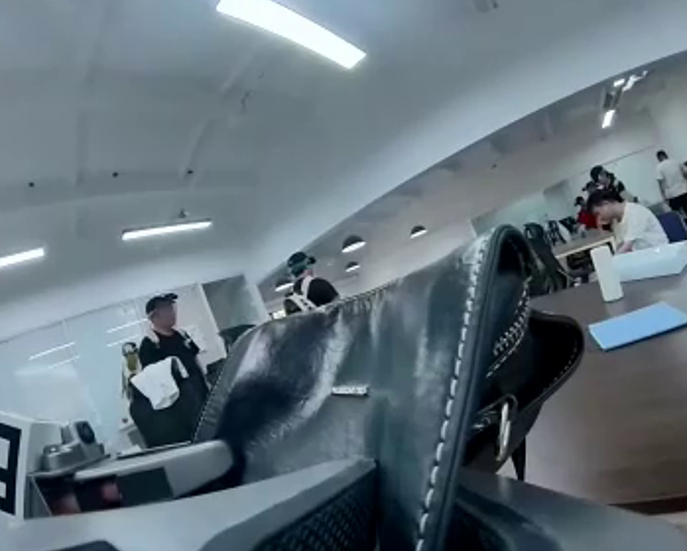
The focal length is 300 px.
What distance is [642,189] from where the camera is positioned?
4041mm

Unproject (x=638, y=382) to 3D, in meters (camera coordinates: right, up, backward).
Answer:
(0.469, -0.163, -0.315)

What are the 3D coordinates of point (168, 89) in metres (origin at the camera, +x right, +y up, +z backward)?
(-1.888, 1.971, -2.779)

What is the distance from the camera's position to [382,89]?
332.5 centimetres

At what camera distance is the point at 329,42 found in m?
1.888

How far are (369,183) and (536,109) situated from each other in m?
2.081

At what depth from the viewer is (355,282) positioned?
700.3cm

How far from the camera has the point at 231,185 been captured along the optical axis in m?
4.998

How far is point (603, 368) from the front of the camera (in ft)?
1.354

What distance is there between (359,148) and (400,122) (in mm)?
646

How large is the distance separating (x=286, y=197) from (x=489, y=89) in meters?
3.258

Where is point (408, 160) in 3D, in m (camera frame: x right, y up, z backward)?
(0.718, 1.345, -3.306)

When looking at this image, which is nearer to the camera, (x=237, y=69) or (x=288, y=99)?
(x=237, y=69)

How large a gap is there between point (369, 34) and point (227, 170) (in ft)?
9.456

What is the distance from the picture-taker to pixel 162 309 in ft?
6.715

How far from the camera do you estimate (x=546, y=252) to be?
2193 millimetres

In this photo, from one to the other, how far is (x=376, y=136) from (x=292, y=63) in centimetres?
128.1

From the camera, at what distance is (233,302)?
19.197ft

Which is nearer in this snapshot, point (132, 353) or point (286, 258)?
point (132, 353)

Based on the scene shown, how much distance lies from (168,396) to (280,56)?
128.96 inches

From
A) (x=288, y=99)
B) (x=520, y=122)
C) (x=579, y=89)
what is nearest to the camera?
(x=579, y=89)

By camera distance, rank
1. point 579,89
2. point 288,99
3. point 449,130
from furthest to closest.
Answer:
1. point 288,99
2. point 449,130
3. point 579,89
